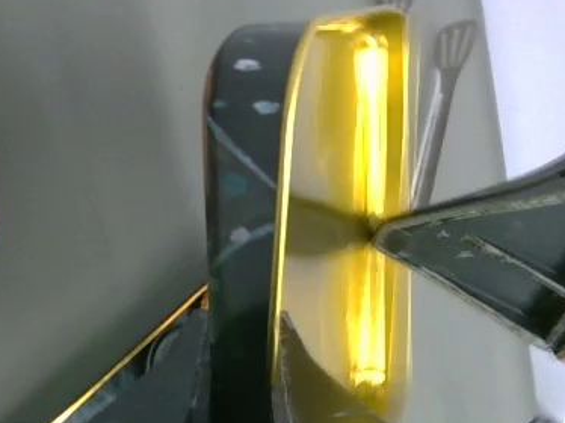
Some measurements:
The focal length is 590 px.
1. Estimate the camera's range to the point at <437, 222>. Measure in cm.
Its depth is about 24.9 cm.
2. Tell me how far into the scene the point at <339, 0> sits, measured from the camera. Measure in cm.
52.4 cm, roughly.
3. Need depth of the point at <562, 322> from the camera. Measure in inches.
Maybe 9.2 in.
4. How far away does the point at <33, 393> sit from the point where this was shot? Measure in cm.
28.6 cm from the camera.
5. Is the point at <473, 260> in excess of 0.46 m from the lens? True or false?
false
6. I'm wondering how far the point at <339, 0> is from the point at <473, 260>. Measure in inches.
The distance is about 13.5 in.
